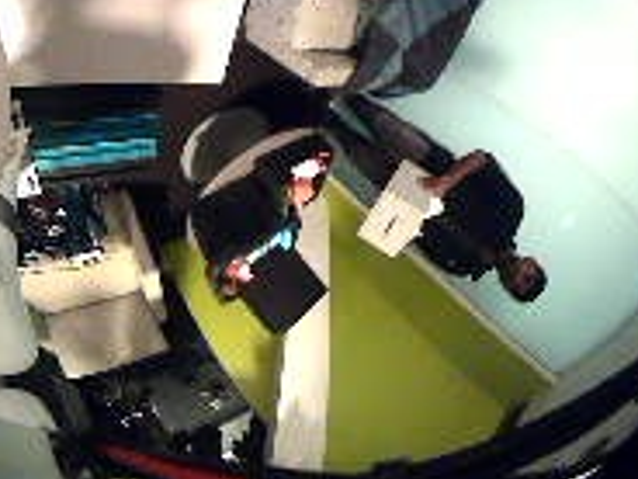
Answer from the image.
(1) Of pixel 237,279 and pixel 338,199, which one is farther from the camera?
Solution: pixel 338,199
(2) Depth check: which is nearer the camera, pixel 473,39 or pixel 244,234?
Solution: pixel 244,234
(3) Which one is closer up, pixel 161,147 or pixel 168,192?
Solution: pixel 161,147
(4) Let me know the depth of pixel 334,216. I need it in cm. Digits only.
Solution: 229.6
